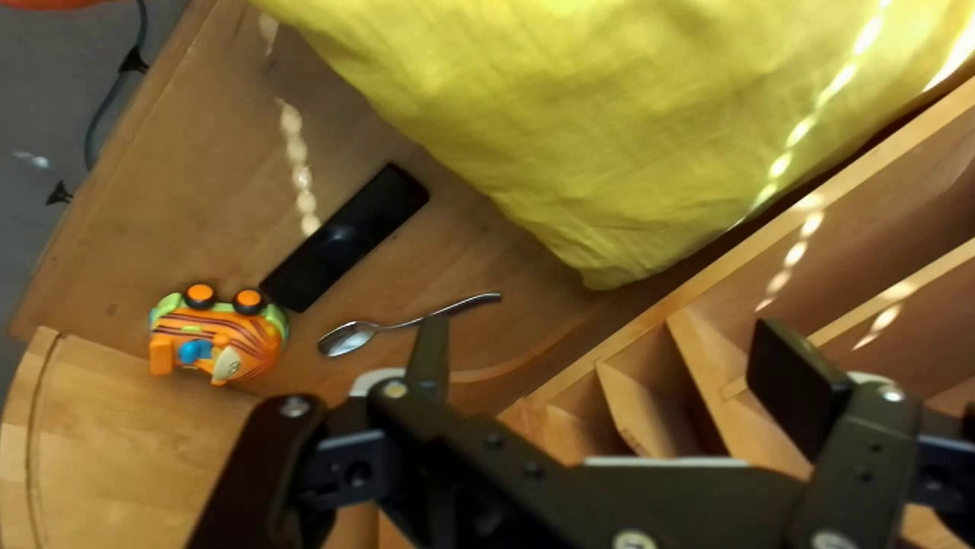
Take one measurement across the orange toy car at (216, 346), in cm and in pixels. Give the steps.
True span ≈ 8.0 cm
Opposite edges: (212, 384), (221, 302)
Apparent span = √((221 − 212)² + (384 − 302)²) = 82 px
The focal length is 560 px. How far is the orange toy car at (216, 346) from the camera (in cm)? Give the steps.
Depth = focal length × true span ÷ apparent span = 560 × 8.0 ÷ 82 = 54.6 cm
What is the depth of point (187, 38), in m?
0.395
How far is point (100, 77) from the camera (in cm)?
111.5
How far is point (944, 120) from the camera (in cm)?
32.6
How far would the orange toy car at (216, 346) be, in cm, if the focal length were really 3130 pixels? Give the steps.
Depth = focal length × true span ÷ apparent span = 3130 × 8.0 ÷ 82 = 305.4 cm
